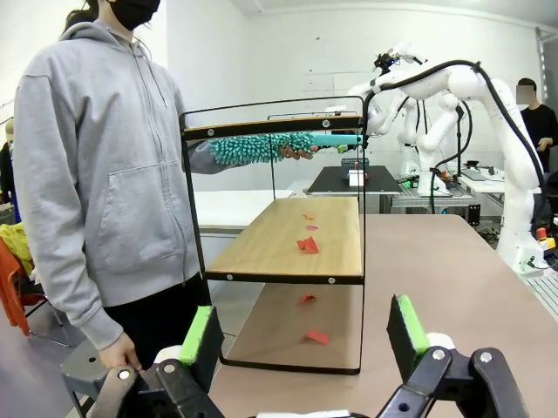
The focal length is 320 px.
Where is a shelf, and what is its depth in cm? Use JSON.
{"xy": [280, 253], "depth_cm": 43.4}
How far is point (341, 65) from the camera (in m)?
3.257
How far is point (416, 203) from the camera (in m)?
1.899
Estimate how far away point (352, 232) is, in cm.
49.6
